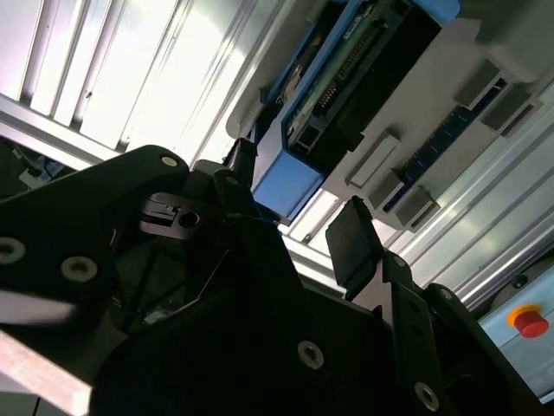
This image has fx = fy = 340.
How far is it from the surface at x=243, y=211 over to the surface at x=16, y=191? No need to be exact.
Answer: 1.45 m
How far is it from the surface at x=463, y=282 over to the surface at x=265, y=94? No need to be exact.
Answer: 0.32 m
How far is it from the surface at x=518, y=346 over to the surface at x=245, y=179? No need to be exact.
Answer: 0.46 m
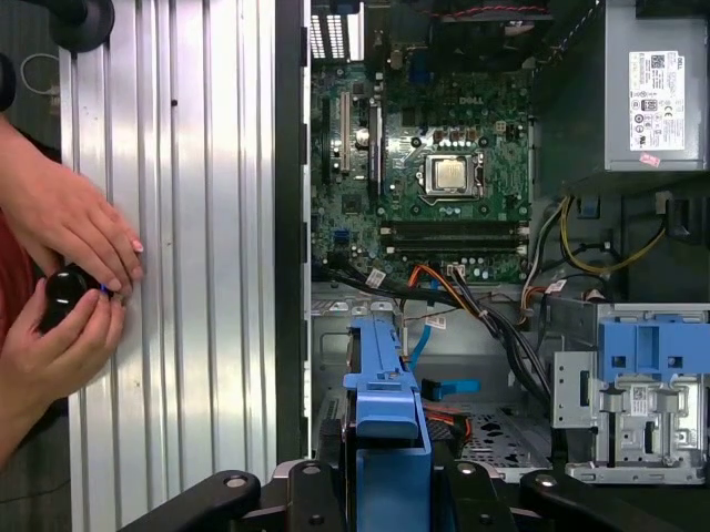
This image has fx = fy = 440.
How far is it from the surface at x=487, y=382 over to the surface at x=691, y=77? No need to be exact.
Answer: 0.35 m
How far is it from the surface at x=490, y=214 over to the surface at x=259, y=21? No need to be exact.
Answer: 0.35 m
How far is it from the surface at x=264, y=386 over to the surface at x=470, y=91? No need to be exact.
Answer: 0.41 m
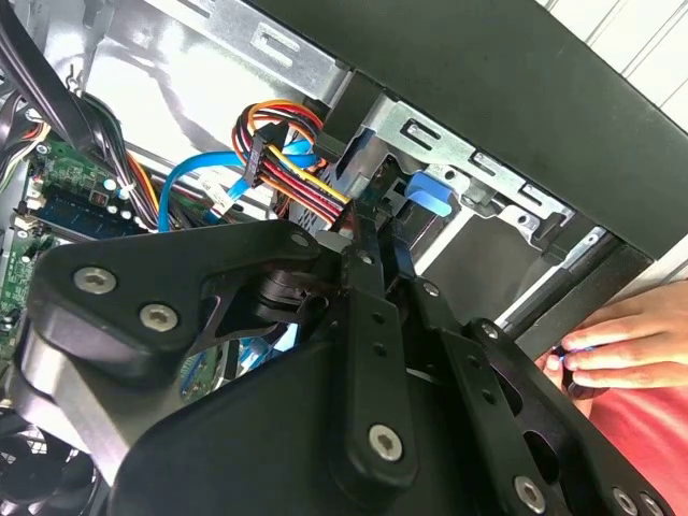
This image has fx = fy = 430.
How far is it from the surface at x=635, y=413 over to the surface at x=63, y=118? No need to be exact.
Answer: 0.73 m
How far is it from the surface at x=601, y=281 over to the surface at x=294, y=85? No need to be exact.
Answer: 0.13 m
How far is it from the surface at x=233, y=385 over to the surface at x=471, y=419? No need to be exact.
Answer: 0.04 m
